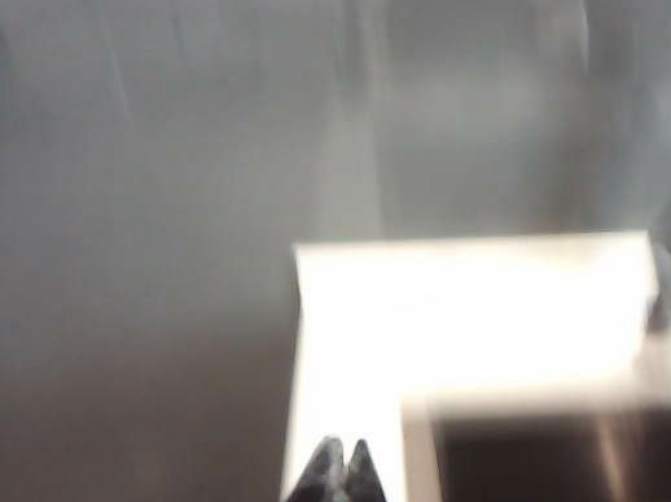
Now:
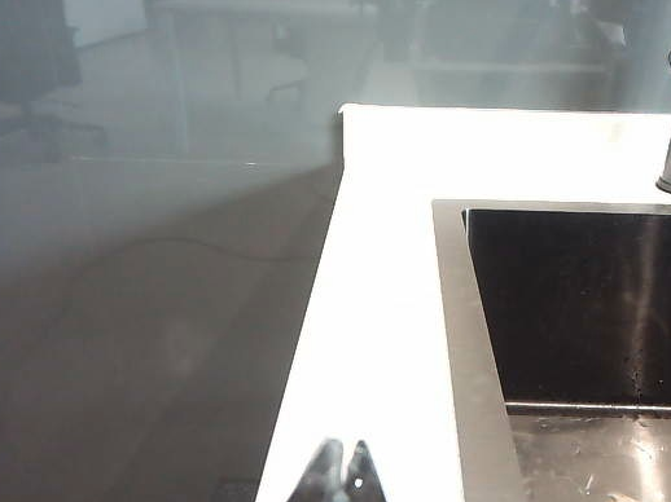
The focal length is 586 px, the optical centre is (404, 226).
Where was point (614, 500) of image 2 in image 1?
out of view
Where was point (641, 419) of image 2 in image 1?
out of view
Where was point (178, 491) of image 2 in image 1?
out of view
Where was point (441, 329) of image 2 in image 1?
out of view
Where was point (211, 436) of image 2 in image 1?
out of view
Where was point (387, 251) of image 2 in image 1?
out of view
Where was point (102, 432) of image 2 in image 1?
out of view
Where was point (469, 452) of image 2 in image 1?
out of view
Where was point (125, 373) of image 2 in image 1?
out of view
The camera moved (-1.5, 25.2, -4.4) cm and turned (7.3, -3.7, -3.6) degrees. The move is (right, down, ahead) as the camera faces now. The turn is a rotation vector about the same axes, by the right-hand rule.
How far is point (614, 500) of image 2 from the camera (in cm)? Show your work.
In image 1: out of view, so can't triangulate
Estimated depth ≈ 47.8 cm
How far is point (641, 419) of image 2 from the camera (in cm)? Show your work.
In image 1: out of view, so can't triangulate
Estimated depth ≈ 56.1 cm
